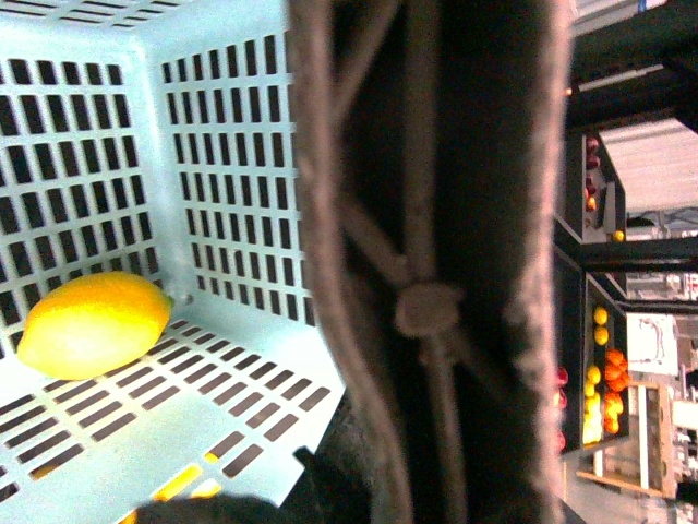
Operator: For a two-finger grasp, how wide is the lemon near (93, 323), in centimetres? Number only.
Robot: 6.0
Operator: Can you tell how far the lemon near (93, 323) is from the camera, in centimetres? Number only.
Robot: 25.2
